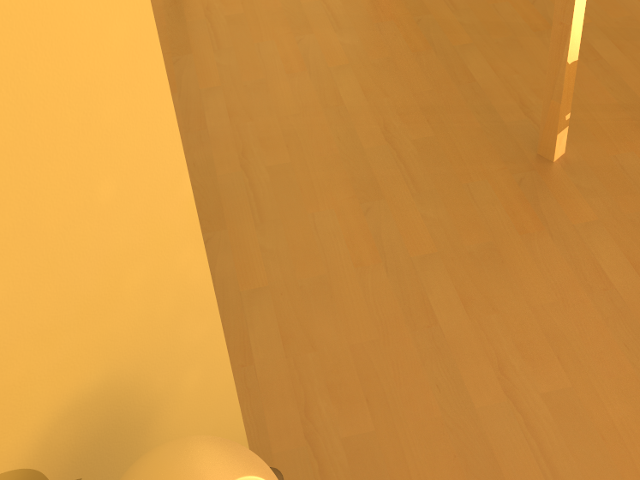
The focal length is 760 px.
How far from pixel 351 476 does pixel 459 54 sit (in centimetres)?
139

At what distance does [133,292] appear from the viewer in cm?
91

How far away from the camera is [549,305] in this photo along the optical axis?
1606 mm

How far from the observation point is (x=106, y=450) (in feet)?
3.25

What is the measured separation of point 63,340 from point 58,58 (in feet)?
1.04

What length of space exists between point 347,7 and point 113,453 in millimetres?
1865

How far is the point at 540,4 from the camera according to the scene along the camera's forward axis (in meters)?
2.46

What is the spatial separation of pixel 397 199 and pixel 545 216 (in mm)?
348

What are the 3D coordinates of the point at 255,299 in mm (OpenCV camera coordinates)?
(-140, 129, 1651)

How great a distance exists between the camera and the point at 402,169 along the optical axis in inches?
75.8

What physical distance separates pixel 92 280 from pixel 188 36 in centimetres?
174

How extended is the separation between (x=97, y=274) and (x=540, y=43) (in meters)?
1.83

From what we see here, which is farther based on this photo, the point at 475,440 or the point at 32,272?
the point at 475,440

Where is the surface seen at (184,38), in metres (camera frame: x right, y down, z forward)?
(-0.43, -0.65, 2.42)

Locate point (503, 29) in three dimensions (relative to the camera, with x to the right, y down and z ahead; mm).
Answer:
(570, -654, 2362)

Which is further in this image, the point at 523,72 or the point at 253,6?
the point at 253,6

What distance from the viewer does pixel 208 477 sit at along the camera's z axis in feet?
2.61

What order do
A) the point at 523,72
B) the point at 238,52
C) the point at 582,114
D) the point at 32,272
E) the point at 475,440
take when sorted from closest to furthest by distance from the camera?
the point at 32,272 → the point at 475,440 → the point at 582,114 → the point at 523,72 → the point at 238,52

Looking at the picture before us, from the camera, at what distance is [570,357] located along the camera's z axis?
1.51 meters

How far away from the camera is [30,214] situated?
72cm

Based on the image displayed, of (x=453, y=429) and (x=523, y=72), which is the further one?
(x=523, y=72)

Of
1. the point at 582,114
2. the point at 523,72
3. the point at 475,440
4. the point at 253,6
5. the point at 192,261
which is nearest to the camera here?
the point at 192,261

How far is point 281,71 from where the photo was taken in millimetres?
2258
